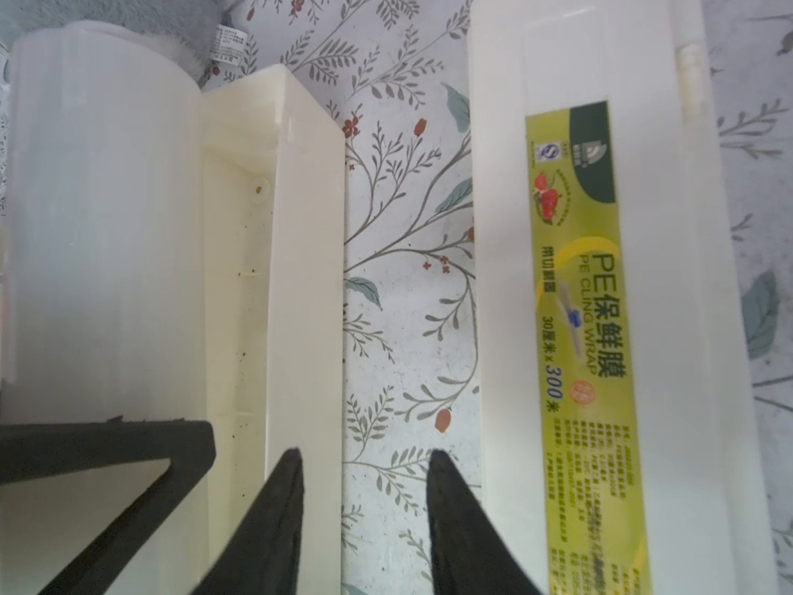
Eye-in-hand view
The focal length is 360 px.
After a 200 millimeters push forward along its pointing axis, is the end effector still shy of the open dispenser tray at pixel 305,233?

no

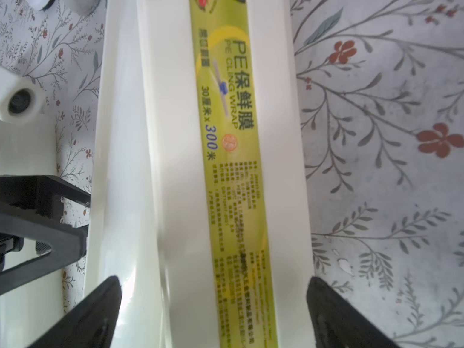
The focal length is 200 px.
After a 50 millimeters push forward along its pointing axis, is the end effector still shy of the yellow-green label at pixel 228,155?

no

